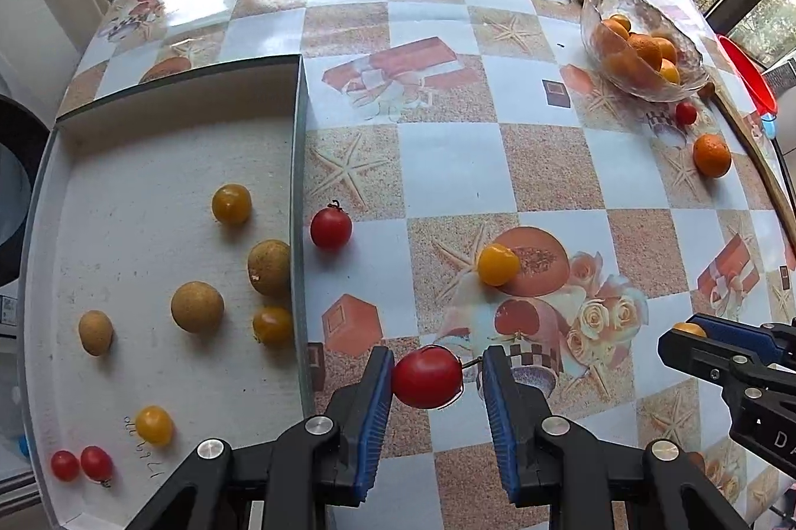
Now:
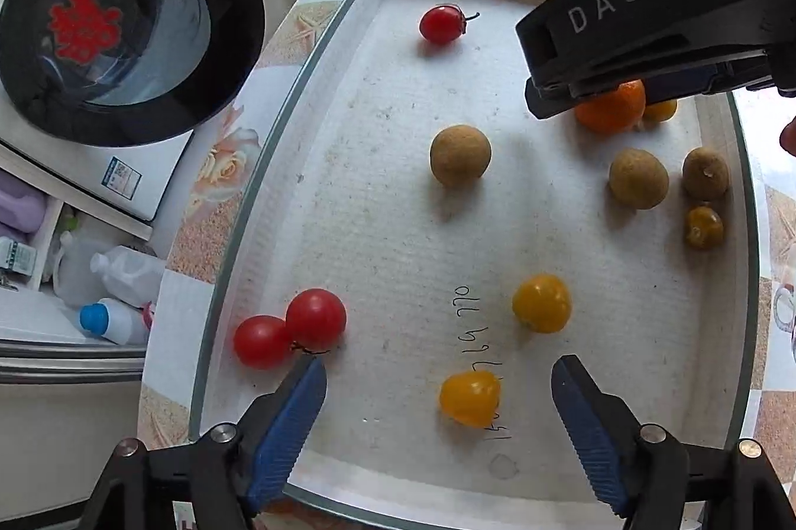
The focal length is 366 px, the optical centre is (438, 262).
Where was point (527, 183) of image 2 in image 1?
[140, 332]
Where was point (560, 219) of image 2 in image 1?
[163, 355]
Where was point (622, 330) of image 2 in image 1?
[225, 431]
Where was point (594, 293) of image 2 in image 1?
[196, 407]
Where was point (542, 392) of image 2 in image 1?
hidden
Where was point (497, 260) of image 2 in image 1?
[137, 395]
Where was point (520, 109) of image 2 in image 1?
[131, 270]
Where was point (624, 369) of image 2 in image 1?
hidden
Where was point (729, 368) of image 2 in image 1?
hidden
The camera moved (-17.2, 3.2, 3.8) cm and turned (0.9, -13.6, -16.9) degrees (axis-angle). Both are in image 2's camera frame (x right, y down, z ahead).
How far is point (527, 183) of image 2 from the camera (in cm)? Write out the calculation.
In image 1: (140, 332)
Lens distortion: too large to triangulate
Estimated depth ≈ 15.2 cm
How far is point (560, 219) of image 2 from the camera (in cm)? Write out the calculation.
In image 1: (163, 355)
Lens distortion: too large to triangulate
Estimated depth ≈ 14.9 cm
